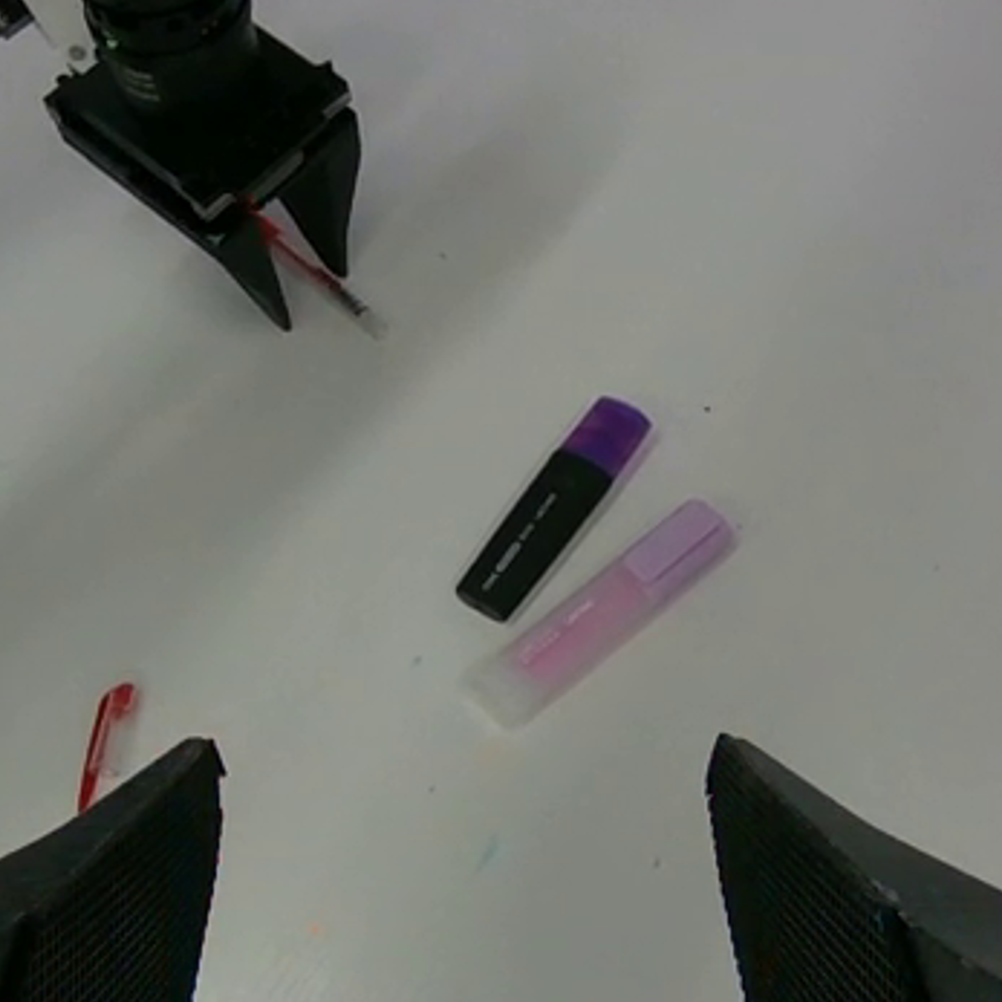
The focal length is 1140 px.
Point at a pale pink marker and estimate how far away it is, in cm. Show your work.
Location: (599, 610)
Edges: (485, 710), (724, 514)
Span in pixels = sqrt((724 - 485)**2 + (710 - 514)**2) = 309 px
Real span ~ 11.6 cm
Depth = focal length * real span / span in pixels = 1140 * 11.6 / 309 = 42.8 cm
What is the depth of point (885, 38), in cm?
57.7
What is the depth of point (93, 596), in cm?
45.2
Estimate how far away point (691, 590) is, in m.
0.429
